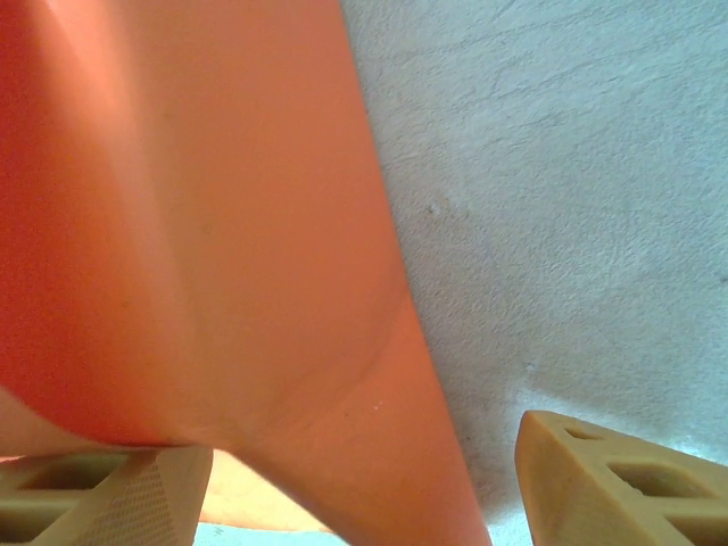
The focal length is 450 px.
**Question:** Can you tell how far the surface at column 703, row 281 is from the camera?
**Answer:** 3.5 inches.

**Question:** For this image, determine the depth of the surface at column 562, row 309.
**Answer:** 3.9 inches.

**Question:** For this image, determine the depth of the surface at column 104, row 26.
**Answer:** 3.7 inches.

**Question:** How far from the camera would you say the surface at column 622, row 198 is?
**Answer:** 3.6 inches.

